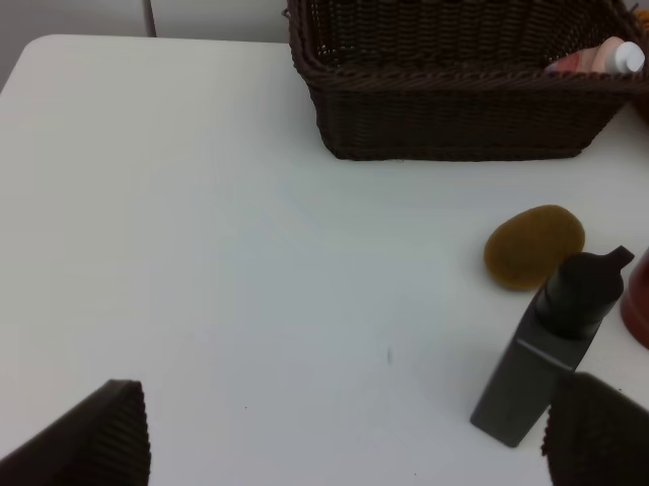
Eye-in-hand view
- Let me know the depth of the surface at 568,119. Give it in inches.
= 22.1
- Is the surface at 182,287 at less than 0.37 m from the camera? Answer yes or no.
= no
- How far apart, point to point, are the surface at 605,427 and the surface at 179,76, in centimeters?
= 67.4
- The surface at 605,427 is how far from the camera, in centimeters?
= 8.6
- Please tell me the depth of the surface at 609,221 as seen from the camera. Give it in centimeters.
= 57.4
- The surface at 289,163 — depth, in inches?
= 23.8
